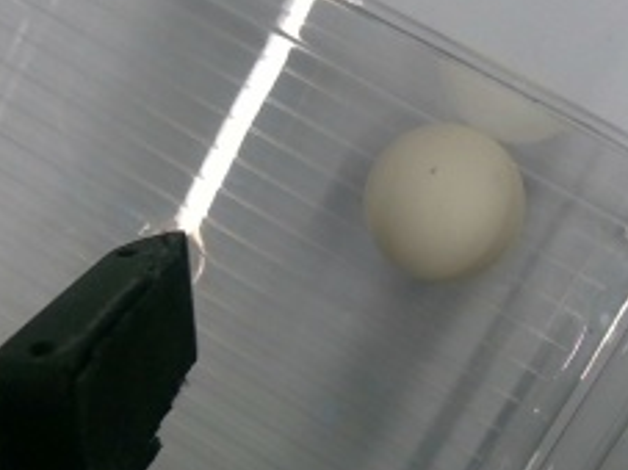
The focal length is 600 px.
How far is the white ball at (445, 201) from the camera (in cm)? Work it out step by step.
Actual size ≈ 3.6 cm
Edges: (390, 146), (497, 254)
Size in the image = √((497 − 390)² + (254 − 146)²) = 152 px
Depth = focal length × actual size ÷ size in the image = 600 × 3.6 ÷ 152 = 14.2 cm
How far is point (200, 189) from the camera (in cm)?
18.5
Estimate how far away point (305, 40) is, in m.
0.177
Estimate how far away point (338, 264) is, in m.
0.181
